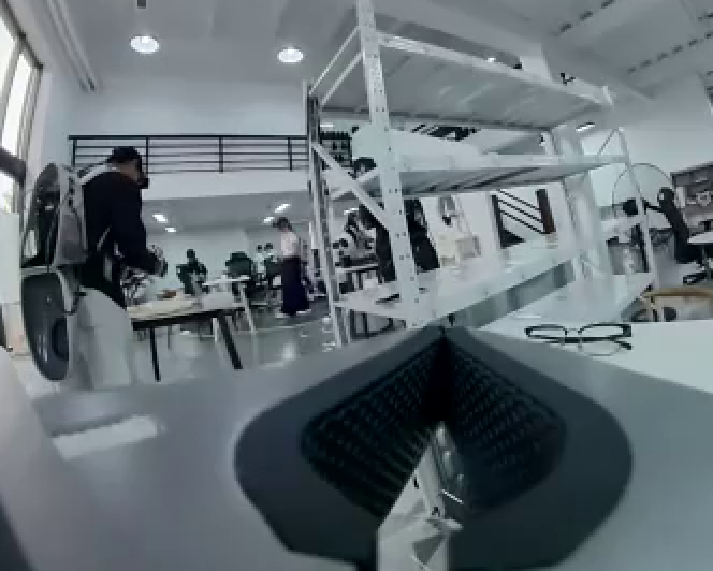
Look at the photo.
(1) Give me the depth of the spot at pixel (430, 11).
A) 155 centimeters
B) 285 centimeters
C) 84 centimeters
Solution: A
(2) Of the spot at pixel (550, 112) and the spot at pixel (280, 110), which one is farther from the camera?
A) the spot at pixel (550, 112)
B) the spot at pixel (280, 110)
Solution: B
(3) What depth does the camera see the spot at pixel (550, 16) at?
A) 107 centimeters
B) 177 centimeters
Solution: B
